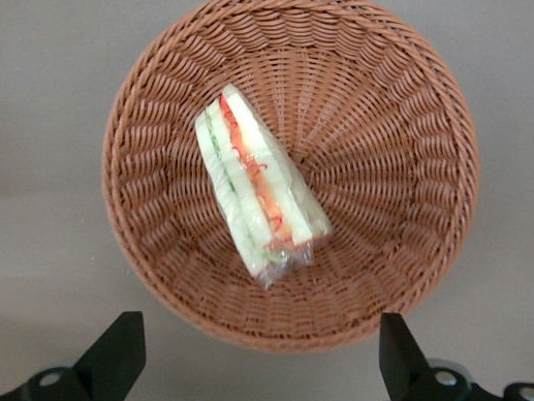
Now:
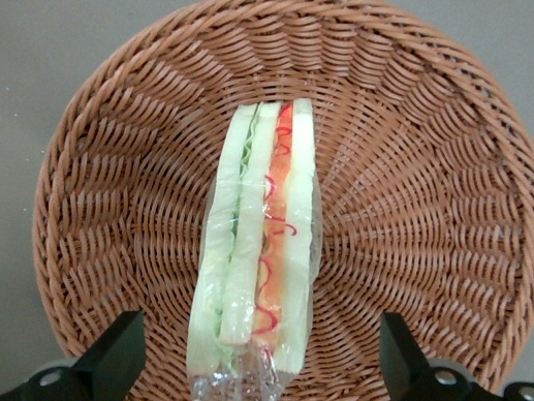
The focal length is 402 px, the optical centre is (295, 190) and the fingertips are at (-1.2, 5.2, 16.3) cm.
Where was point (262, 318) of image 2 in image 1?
[273, 223]
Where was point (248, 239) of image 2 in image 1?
[243, 189]
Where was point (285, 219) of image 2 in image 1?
[256, 163]
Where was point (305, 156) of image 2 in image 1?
[247, 120]
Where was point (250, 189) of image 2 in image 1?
[228, 161]
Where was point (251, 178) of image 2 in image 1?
[225, 154]
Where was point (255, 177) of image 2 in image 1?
[227, 152]
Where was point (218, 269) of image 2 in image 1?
[235, 214]
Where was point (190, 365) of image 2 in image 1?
[252, 271]
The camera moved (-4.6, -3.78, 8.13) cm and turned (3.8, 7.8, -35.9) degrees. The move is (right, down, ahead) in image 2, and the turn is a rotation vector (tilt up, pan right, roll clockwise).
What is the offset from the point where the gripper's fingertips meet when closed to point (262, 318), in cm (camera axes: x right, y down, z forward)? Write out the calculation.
In image 1: (273, 223)
Lens distortion: small
Corrected for the turn = (273, 223) rotated by (-3.8, -7.8, 35.9) degrees = (197, 213)
Parallax in y = 213 - 318 = -105 px
Pixels from centre = 213 - 190 = 23 px
Depth = (focal length · move down - pixels from centre · move ahead) / parallax = (402 · (-3.78) - 23 · 8.13) / (-105) = (-1519.56 - 186.99) / (-105) = -1706.55 / (-105) = 16.3 cm
Right of the camera = (x - centre x) · depth / focal length = (262 - 295) · 16.3 / 402 = -1.3 cm
Down from the camera = (y - centre y) · depth / focal length = (318 - 190) · 16.3 / 402 = 5.2 cm
From the fingertips = (right, down, depth) - fingertips = (-1.3, 5.2, 16.3) - (-1.2, 5.2, 16.3) = (-0.1, 0.0, 0.0) cm
Between the fingers? yes
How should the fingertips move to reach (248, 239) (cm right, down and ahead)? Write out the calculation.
In image 1: (243, 189)
Lens distortion: small
Corrected for the turn = (243, 189) rotated by (-3.8, -7.8, 35.9) degrees = (192, 166)
Parallax in y = 166 - 239 = -73 px
Pixels from centre = 166 - 190 = -24 px
Depth = (focal length · move down - pixels from centre · move ahead) / parallax = (402 · (-3.78) - (-24) · 8.13) / (-73) = (-1519.56 - (-195.12)) / (-73) = -1324.44 / (-73) = 18.1 cm
Right of the camera = (x - centre x) · depth / focal length = (248 - 295) · 18.1 / 402 = -2.1 cm
Down from the camera = (y - centre y) · depth / focal length = (239 - 190) · 18.1 / 402 = 2.2 cm
From the fingertips = (right, down, depth) - fingertips = (-2.1, 2.2, 18.1) - (-1.2, 5.2, 16.3) = (-0.9, -3.0, 1.8) cm
Between the fingers? no
